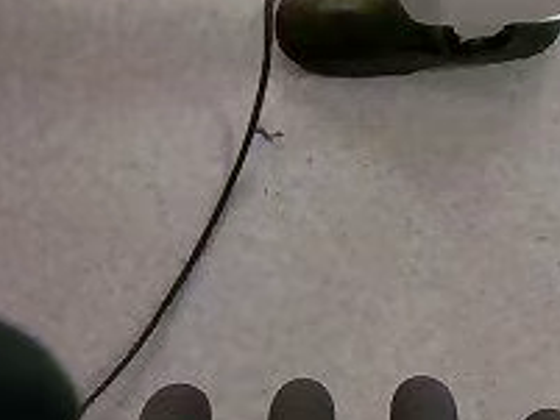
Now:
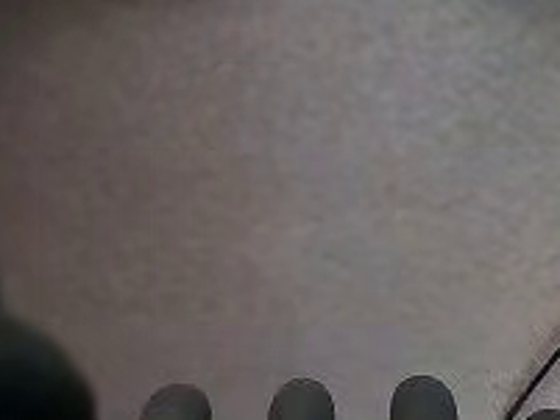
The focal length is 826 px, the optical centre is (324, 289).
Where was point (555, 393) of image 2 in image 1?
out of view
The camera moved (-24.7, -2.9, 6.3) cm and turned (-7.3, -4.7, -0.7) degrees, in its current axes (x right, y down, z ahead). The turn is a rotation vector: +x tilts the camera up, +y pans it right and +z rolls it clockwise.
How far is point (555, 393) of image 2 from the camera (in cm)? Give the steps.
In image 1: out of view, so can't triangulate
Depth ~ 60.6 cm
